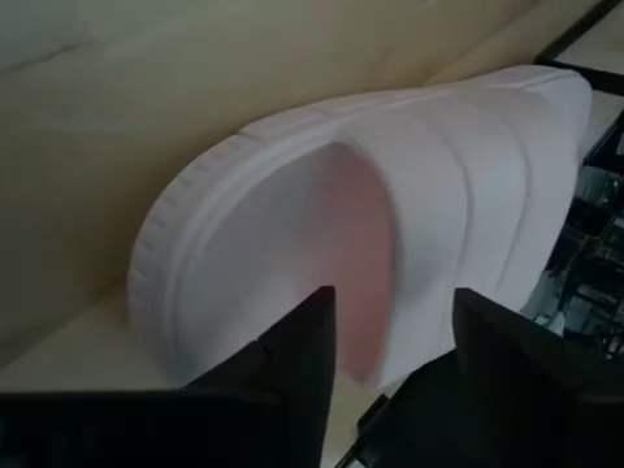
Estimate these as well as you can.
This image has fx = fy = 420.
In the plane perpendicular to the gripper's axis, the tool must move to align with the pink slide @ <389, 194> by 0.2 centimeters to the left and 3.1 centimeters up.
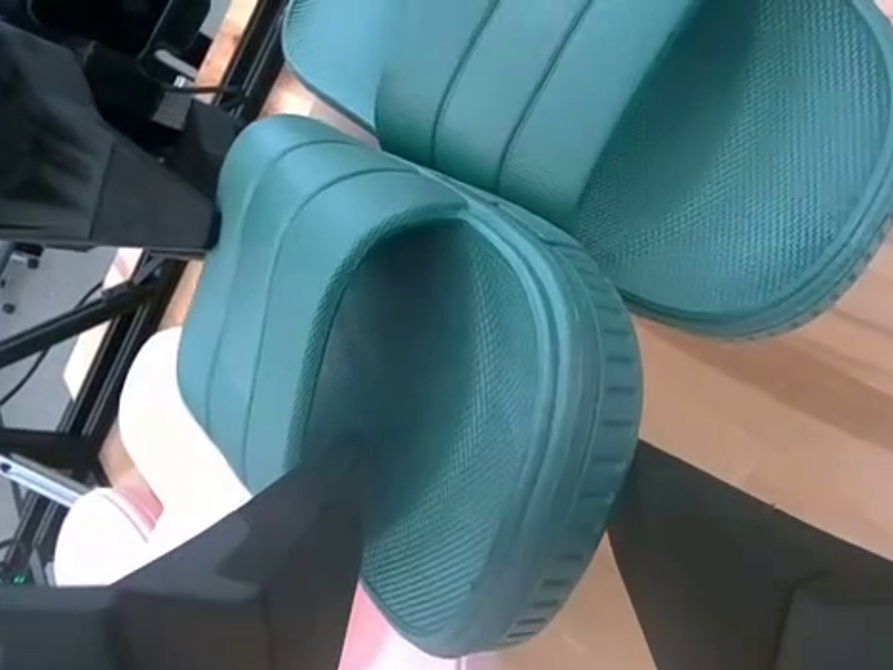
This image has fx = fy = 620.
In the plane perpendicular to the gripper's axis, the tool must move to align with the teal slide @ <690, 126> by 5.7 centimeters to the right and 5.4 centimeters up.
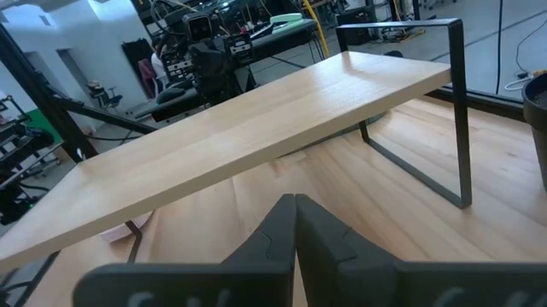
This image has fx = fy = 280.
In the plane perpendicular to the gripper's axis, the tool must move to align with the black pot @ <534, 90> by 22.6 centimeters to the right and 2.4 centimeters up.
